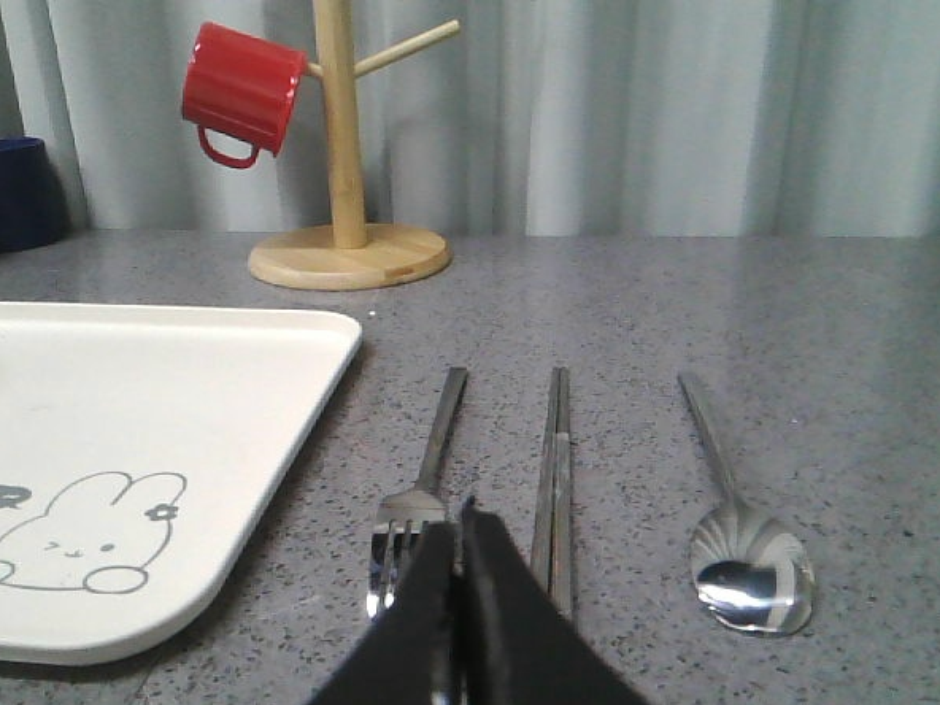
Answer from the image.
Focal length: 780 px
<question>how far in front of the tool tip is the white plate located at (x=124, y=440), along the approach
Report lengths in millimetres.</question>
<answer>208 millimetres forward.</answer>
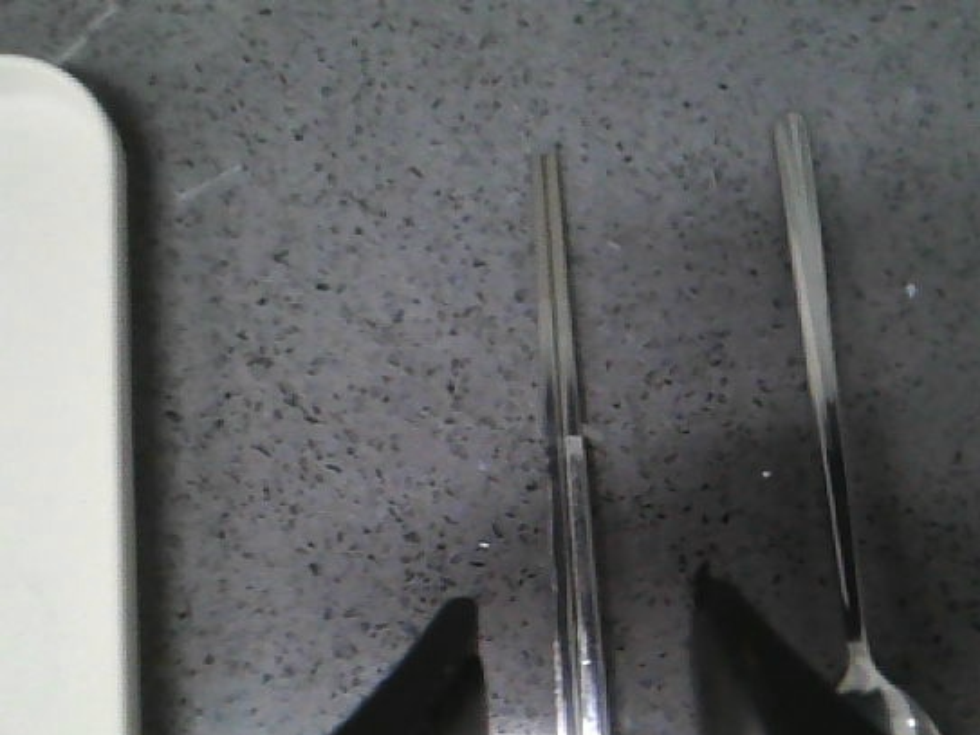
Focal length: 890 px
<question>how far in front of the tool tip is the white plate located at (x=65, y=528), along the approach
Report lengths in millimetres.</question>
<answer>101 millimetres forward.</answer>
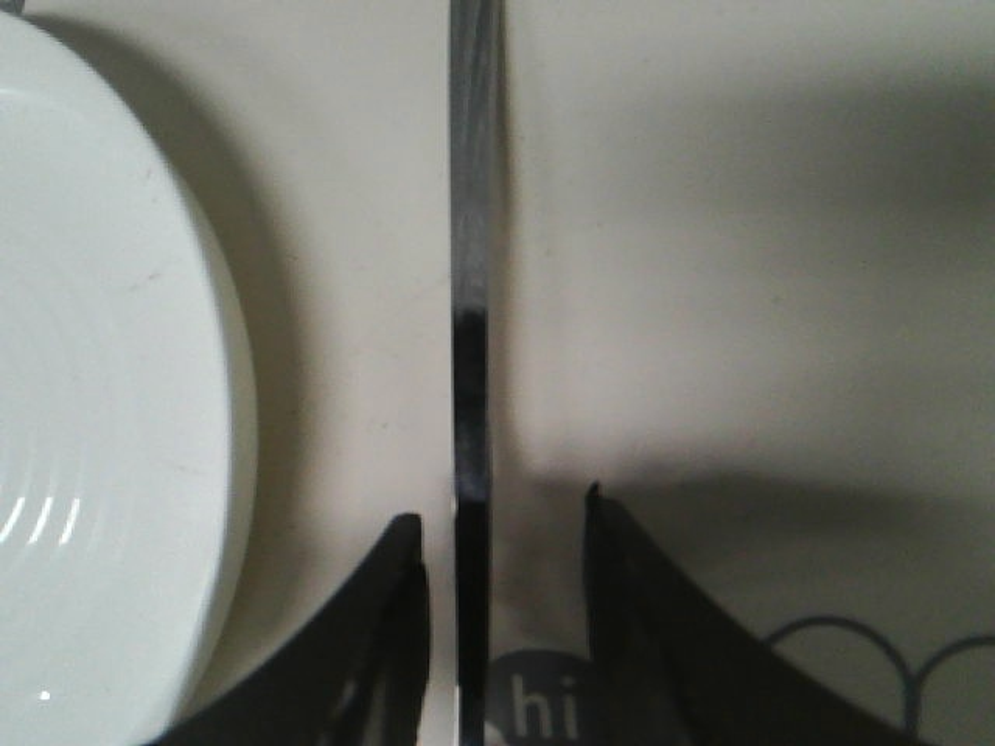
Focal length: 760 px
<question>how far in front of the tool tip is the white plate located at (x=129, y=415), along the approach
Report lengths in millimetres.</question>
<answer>46 millimetres forward.</answer>
